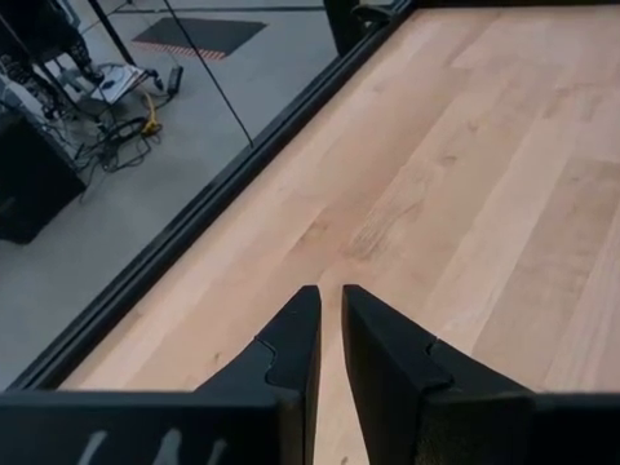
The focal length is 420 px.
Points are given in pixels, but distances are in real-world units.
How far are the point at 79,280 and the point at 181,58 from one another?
2.070 meters

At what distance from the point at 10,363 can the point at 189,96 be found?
1855mm

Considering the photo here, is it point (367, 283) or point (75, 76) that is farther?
point (75, 76)

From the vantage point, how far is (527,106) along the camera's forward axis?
0.458 m

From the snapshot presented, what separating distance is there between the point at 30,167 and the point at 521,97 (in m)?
2.314

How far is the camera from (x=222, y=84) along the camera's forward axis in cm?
269.4

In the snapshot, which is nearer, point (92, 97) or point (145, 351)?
point (145, 351)

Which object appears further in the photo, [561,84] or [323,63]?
[323,63]

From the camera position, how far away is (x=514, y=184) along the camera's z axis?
394 mm

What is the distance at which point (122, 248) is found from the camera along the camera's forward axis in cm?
189.4

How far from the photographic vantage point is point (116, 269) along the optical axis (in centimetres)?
180.6

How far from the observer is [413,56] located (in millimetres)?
590

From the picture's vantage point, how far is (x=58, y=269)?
1.928m

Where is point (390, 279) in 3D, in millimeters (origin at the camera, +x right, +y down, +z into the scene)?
(69, 41, 363)

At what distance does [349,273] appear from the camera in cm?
37.9

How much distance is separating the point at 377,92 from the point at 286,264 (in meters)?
0.285

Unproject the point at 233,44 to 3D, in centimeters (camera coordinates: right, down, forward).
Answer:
(-57.3, -139.1, 307.4)

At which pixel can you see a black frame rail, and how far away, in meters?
(194,221), 0.464 meters
